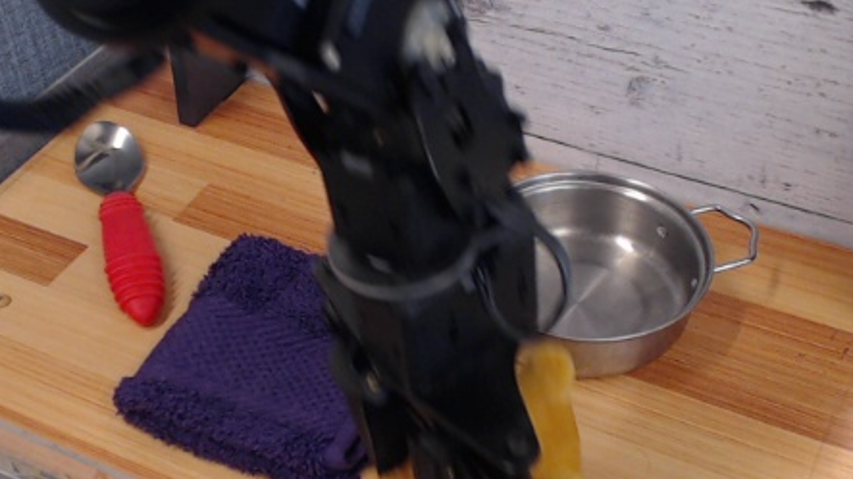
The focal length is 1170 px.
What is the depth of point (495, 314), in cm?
32.5
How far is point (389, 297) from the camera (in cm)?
29.1
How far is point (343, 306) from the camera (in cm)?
35.1
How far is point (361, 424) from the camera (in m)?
0.38
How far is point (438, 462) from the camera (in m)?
0.33
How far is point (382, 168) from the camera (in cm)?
27.1
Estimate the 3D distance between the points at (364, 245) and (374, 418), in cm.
9.3
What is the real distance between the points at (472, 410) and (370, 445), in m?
0.07
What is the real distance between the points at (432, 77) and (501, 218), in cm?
7.1
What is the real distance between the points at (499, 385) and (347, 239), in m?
0.06
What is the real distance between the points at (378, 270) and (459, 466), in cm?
6.9
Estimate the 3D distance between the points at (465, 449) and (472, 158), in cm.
9.3
